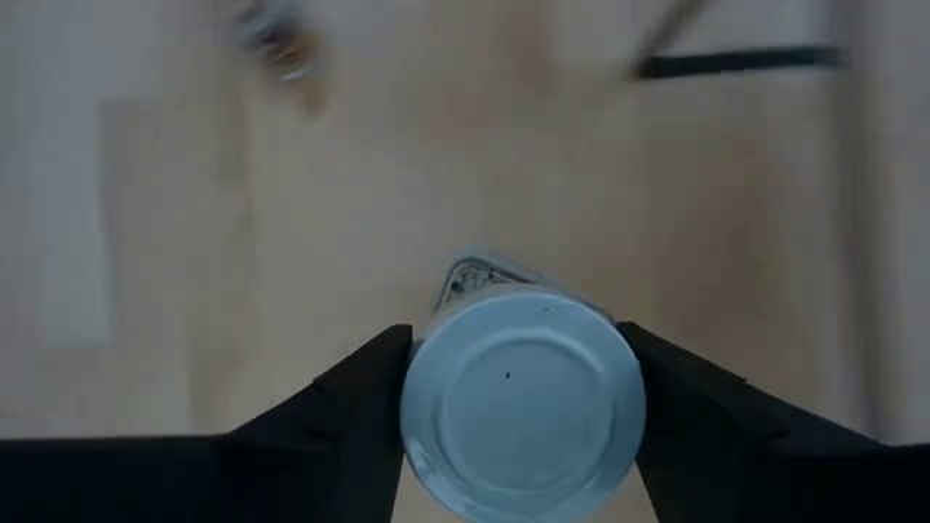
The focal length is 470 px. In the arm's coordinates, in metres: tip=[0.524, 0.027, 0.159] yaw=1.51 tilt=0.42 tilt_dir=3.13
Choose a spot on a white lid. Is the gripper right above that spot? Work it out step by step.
White lid: pixel (525, 400)
Spot straight below the gripper: (514, 342)
Gap right in the picture ~ -0.001 m
Gap up in the picture ~ -0.007 m
Picture right, in the arm's axes = (cos(yaw), sin(yaw)) = (cos(1.51), sin(1.51)) = (0.061, 0.998)
Picture up, in the arm's axes = (-sin(yaw), cos(yaw)) = (-0.998, 0.061)
Move = gap right * picture right + gap up * picture up = -0.001 * (0.061, 0.998) + (-0.007) * (-0.998, 0.061) = (0.007, -0.001) m
Target = tip + move = (0.524, 0.027) + (0.007, -0.001) = (0.531, 0.026) m
Length of the move = sqrt(0.007**2 + (-0.001)**2) = 0.007 m
Lined up (within 0.02 m)? 0.007 < 0.02, so yes
